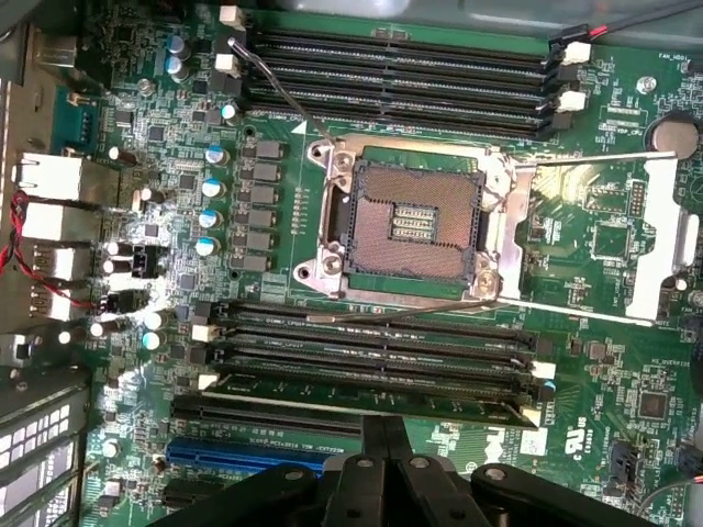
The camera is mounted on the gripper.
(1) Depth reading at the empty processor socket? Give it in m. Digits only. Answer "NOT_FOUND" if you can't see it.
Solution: 0.199
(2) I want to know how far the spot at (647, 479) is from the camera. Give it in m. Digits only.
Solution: 0.200
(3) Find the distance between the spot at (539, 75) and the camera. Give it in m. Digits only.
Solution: 0.195
